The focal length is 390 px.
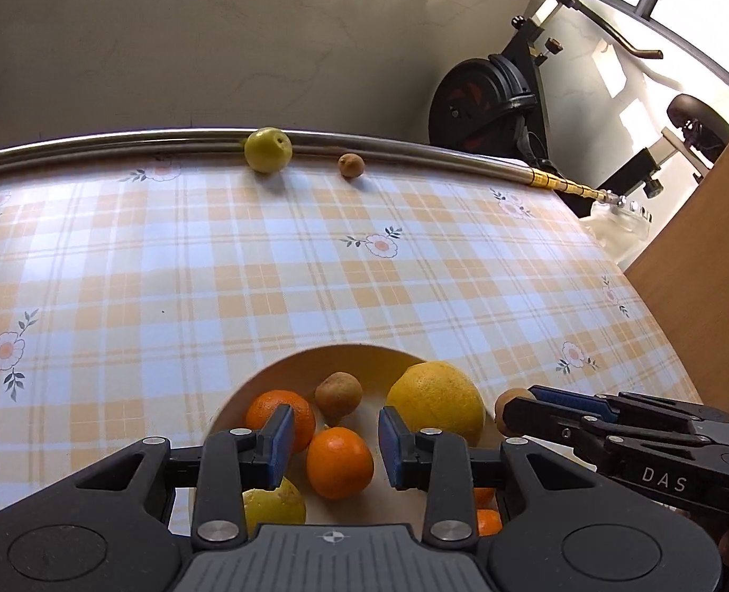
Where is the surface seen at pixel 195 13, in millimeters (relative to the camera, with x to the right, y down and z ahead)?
(-508, -911, 932)

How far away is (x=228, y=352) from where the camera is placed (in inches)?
9.60

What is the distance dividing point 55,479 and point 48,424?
0.115 ft

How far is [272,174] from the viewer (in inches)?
15.17

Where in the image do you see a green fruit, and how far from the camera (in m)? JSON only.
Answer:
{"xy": [267, 149], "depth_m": 0.356}

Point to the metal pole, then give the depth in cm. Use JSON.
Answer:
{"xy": [77, 143], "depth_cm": 30.4}

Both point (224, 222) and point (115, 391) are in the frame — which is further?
point (224, 222)

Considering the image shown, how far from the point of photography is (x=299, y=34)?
44.31 inches

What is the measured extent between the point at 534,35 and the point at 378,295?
3.821 feet

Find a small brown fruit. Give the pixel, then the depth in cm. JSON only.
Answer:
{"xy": [351, 165], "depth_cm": 40.8}

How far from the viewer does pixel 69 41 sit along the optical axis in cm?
79.2

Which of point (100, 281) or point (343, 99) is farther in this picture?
point (343, 99)

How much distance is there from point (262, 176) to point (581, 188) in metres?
0.57

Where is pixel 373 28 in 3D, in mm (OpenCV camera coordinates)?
(51, -960, 1182)

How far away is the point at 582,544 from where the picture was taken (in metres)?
0.05

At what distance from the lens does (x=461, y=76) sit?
1.24 m

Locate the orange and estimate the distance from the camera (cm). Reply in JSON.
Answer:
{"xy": [340, 466], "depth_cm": 18.1}

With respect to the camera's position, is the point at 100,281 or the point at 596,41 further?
the point at 596,41

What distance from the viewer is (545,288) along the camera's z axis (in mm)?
406

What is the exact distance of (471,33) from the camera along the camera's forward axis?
4.227 feet

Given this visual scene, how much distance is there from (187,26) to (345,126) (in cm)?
74.2

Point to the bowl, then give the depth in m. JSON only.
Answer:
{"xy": [331, 349], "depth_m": 0.238}
